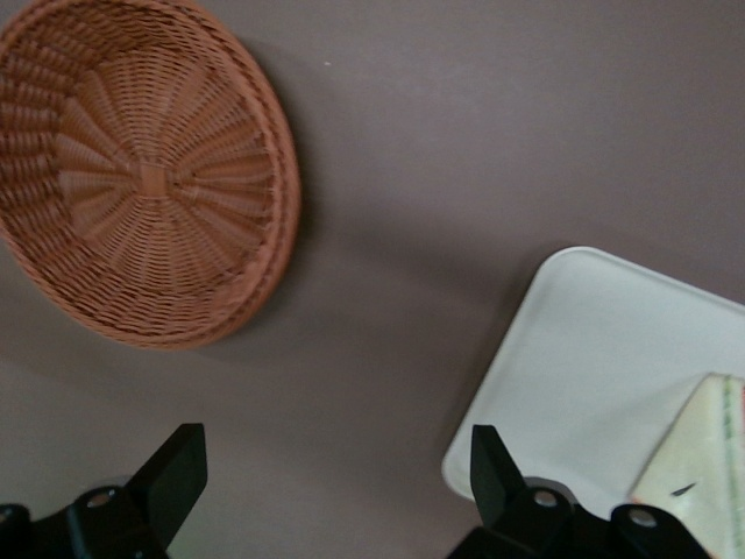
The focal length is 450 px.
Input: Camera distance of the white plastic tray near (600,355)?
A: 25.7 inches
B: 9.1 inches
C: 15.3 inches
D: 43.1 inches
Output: C
